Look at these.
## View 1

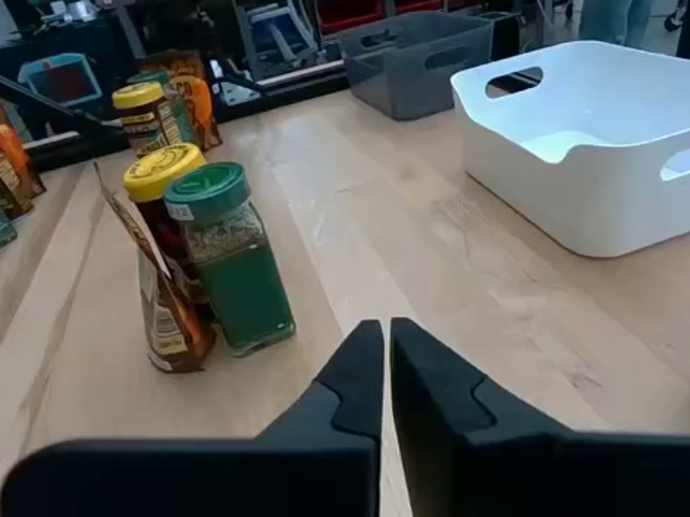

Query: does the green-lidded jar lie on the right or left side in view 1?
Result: Left
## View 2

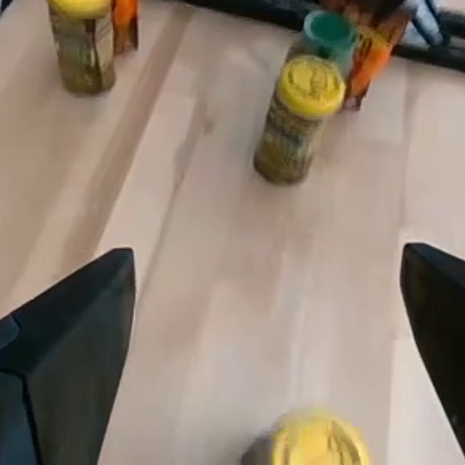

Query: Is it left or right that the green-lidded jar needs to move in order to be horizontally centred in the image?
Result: Left
